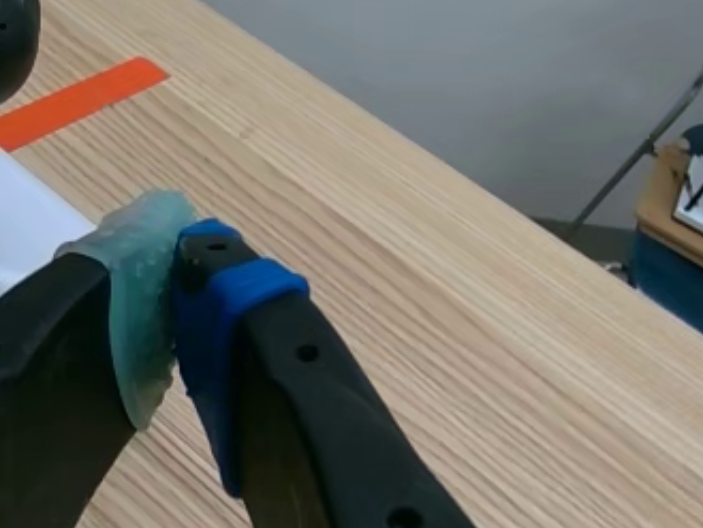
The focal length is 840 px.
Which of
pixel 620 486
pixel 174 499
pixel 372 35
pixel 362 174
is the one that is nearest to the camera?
pixel 174 499

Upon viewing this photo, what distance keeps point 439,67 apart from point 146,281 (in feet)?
3.924

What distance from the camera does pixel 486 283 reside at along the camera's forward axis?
357 mm

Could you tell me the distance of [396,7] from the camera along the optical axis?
3.872 feet

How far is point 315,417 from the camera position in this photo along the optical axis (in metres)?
0.080

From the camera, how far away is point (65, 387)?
0.313 feet

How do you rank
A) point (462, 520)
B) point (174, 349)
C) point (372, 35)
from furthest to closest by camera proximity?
point (372, 35), point (174, 349), point (462, 520)

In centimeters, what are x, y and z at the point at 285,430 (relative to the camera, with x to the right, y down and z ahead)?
(-0.7, 1.7, 8.4)

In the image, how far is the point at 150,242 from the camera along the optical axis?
115 mm

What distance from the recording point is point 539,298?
36.1 cm

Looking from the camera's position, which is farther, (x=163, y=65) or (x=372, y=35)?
(x=372, y=35)

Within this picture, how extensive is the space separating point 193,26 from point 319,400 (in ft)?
1.244

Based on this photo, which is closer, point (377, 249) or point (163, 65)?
point (377, 249)

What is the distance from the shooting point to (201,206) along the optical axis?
336 millimetres

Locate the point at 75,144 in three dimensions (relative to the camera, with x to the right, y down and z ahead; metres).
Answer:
(-0.115, -0.050, 0.336)

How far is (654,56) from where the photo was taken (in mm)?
1205

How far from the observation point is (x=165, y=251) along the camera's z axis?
0.387ft

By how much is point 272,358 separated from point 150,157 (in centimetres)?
27.3

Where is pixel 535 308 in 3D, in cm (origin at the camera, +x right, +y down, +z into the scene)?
(7.4, 1.8, 35.6)

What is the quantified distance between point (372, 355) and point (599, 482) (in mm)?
89

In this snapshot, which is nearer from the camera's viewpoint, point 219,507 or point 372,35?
point 219,507

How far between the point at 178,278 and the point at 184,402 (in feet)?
0.528

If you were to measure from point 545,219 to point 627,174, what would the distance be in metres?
0.219
